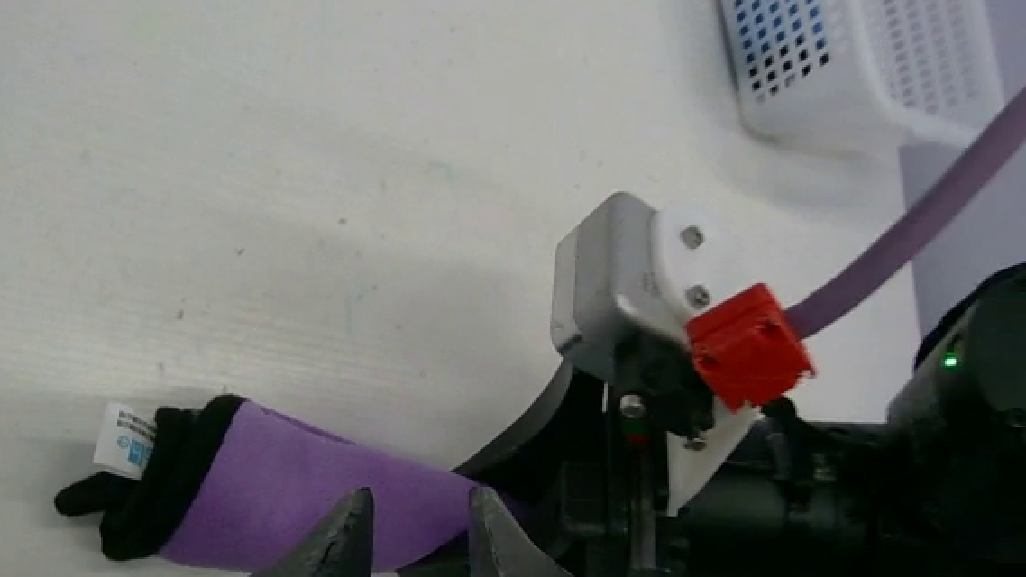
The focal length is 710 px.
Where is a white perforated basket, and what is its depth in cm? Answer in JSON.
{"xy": [859, 47], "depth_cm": 42.0}
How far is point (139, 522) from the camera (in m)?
0.219
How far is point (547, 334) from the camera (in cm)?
36.8
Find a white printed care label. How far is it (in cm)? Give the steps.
Pixel: (127, 439)
Endpoints: (117, 472), (133, 411)
Size in pixels = sqrt((133 - 117)**2 + (472 - 411)**2) = 63 px
True size ~ 2.1 cm
Depth = focal length * true size / size in pixels = 710 * 2.1 / 63 = 23.7 cm
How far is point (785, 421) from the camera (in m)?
0.219
